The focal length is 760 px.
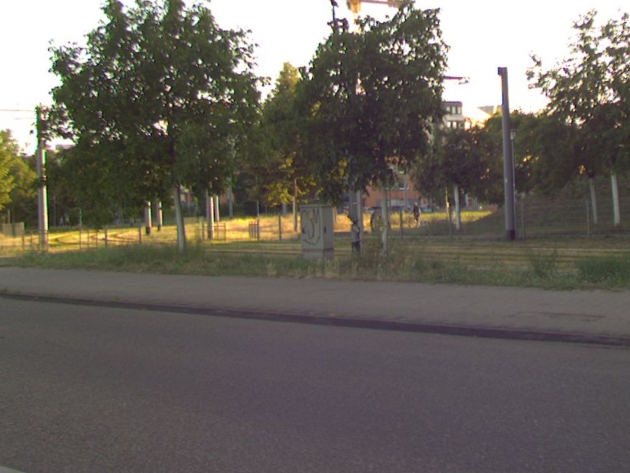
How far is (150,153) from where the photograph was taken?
69.2 feet

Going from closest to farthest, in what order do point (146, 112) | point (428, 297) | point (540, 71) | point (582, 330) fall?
point (582, 330), point (428, 297), point (146, 112), point (540, 71)

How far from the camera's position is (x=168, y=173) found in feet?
77.7

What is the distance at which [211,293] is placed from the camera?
1469 centimetres

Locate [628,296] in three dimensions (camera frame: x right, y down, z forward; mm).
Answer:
(4722, 884, 11089)

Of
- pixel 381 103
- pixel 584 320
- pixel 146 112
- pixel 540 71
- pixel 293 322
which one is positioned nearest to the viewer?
pixel 584 320

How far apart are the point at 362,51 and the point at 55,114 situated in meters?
10.2

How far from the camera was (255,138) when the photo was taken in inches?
858

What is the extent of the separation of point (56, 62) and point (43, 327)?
413 inches

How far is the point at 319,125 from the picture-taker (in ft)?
56.9

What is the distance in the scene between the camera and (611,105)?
2664 centimetres

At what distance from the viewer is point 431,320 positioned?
10.3m

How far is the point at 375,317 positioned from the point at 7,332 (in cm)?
531

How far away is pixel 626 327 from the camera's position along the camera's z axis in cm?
881

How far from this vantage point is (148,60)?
23.7m

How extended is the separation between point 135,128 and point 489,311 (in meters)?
13.3

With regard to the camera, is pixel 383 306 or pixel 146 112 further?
pixel 146 112

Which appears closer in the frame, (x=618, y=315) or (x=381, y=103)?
(x=618, y=315)

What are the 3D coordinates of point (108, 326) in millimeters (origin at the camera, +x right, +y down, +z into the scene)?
(-3003, 1273, 11690)

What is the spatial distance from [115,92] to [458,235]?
17.1 m

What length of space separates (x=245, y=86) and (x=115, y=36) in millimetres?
3977

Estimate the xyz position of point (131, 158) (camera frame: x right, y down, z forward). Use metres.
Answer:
(-4.92, -2.09, 21.23)
